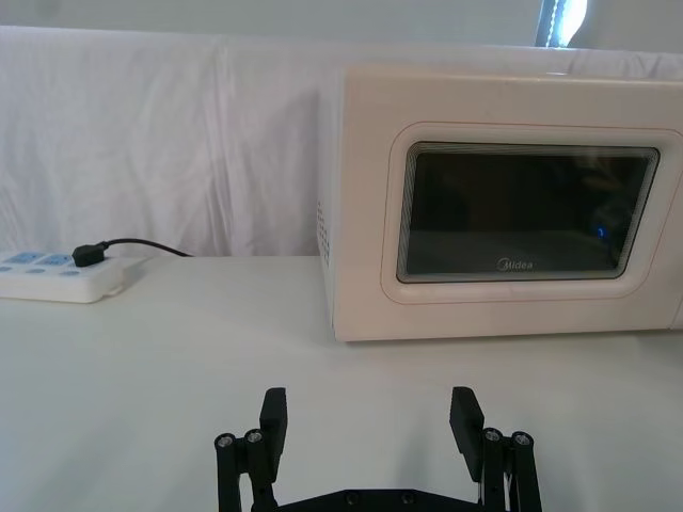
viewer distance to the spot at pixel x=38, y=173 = 24.4 inches
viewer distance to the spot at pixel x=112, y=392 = 13.4 inches
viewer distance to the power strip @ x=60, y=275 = 18.8 inches
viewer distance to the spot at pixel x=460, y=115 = 12.7 inches
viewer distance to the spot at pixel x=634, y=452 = 11.6 inches
